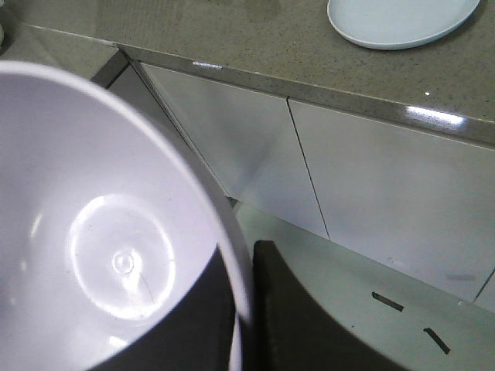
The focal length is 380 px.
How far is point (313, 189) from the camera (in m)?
0.965
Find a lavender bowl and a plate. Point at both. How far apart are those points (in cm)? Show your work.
Lavender bowl: at (93, 232), depth ≈ 16.3 cm
Plate: at (402, 22), depth ≈ 60.5 cm
Gap in the image plane ≈ 40.5 cm
Depth gap = 60.5 − 16.3 = 44.2 cm
Total distance = √(gap in the image plane² + depth gap²) = √(40.5² + 44.2²) = 59.9 cm
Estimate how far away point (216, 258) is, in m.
0.101
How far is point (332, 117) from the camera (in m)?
0.652
